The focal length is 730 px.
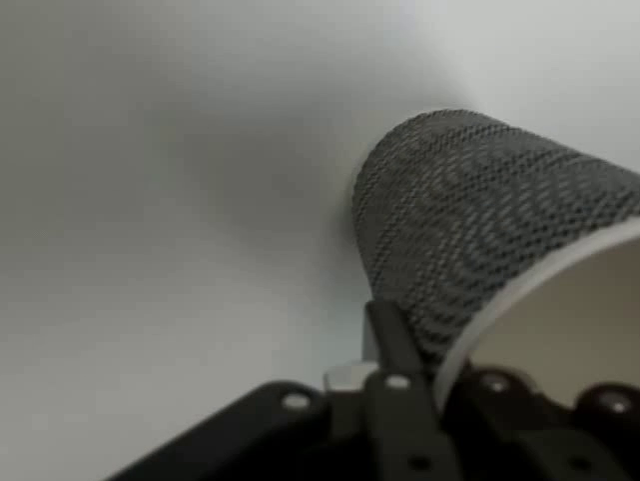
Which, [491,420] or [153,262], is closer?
[491,420]

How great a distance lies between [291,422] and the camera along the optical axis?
0.11m

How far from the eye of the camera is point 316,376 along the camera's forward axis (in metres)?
0.28

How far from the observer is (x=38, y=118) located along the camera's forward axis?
243mm

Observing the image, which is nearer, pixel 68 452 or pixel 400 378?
pixel 400 378

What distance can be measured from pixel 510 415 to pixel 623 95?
0.18m

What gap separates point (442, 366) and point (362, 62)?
13.9 cm

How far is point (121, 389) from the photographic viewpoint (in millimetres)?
275

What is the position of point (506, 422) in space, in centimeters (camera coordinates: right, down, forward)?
(2.9, 2.9, 11.7)

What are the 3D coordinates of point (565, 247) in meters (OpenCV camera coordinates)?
(0.044, 0.001, 0.136)

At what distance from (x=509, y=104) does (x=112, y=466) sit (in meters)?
0.20

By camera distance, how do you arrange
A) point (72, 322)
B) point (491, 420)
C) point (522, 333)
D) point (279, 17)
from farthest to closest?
1. point (72, 322)
2. point (279, 17)
3. point (522, 333)
4. point (491, 420)

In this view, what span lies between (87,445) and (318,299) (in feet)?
0.35

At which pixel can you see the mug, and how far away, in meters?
[482, 202], 0.166 meters

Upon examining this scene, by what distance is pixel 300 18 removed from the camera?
24.5cm

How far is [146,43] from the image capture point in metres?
0.24

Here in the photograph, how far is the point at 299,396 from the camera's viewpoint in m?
0.12

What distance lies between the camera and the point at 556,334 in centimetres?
21.5
